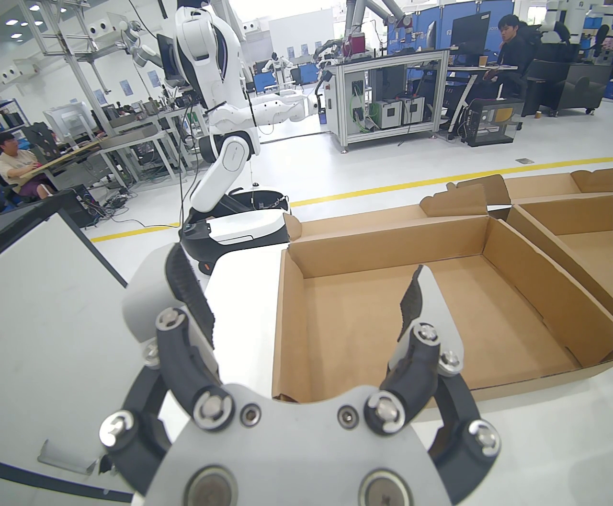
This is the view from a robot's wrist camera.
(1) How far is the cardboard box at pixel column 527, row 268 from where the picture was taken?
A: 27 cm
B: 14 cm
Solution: A: 27 cm
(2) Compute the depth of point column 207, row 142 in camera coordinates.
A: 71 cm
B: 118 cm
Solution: B: 118 cm
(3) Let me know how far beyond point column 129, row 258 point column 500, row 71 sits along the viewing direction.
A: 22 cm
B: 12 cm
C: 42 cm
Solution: C: 42 cm
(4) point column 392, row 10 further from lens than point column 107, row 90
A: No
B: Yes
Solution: A: No
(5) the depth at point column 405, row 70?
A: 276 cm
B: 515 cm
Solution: A: 276 cm
